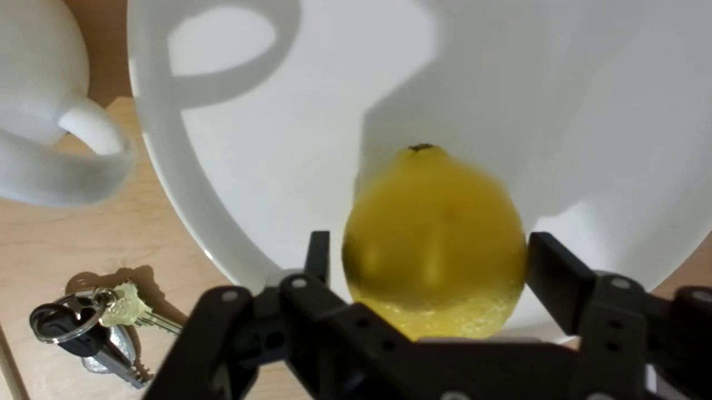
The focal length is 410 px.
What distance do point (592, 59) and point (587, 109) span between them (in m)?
0.021

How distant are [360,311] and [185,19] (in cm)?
12.5

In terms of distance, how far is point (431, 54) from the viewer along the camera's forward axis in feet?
0.548

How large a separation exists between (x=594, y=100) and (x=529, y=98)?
0.094 feet

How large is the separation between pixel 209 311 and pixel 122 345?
4.73 inches

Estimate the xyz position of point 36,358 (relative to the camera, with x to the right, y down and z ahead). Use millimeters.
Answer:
(-152, 74, 194)

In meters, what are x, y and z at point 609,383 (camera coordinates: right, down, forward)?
(0.046, 0.033, 0.074)

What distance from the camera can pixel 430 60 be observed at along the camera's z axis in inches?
6.60

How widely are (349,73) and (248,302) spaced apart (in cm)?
10.1

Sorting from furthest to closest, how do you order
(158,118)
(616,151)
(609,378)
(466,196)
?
(616,151) → (158,118) → (466,196) → (609,378)

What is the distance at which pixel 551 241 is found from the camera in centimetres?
14.8

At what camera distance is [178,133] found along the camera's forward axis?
0.539 feet

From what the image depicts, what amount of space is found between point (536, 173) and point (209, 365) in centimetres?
15.5

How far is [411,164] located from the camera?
0.470ft

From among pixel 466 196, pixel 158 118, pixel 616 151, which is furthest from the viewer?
pixel 616 151

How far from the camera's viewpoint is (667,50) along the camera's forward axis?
0.170 meters

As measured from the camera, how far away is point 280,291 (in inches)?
4.52

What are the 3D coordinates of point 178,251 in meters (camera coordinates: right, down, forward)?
(-0.081, 0.023, 0.185)

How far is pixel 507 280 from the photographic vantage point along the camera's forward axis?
0.131 m

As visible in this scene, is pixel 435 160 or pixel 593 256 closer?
pixel 435 160

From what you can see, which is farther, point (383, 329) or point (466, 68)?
point (466, 68)

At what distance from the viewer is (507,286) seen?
0.131 metres
